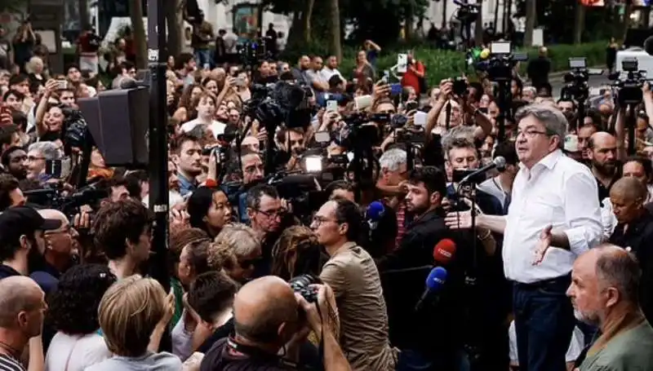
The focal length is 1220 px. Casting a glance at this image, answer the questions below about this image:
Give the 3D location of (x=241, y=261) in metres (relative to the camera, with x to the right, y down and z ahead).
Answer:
(-0.51, 0.45, 7.25)

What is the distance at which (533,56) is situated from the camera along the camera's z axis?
36781 mm

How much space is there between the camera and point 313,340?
6.05 metres

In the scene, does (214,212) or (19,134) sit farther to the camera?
(19,134)

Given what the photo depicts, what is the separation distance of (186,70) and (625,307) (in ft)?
56.1

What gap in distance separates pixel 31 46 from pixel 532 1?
63.7 feet

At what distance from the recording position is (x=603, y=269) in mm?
5496

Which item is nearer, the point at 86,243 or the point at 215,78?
the point at 86,243

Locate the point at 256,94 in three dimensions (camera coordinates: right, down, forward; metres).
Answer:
(-0.62, -0.82, 10.92)

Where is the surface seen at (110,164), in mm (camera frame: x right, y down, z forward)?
(-1277, -126, 7227)

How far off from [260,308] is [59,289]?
1452mm

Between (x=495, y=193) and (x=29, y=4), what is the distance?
23.9 m

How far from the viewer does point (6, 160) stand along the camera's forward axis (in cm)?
1116

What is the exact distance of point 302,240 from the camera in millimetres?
7176

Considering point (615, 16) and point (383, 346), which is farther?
point (615, 16)

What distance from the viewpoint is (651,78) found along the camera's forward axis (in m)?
13.0

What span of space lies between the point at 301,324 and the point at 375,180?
197 inches

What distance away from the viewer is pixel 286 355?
210 inches

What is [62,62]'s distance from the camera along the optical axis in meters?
31.4

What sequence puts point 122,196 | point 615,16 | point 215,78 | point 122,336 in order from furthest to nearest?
point 615,16, point 215,78, point 122,196, point 122,336

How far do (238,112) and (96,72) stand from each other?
13520 millimetres

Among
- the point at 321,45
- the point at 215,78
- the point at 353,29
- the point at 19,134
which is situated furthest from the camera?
the point at 353,29

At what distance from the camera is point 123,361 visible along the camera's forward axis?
5.32m
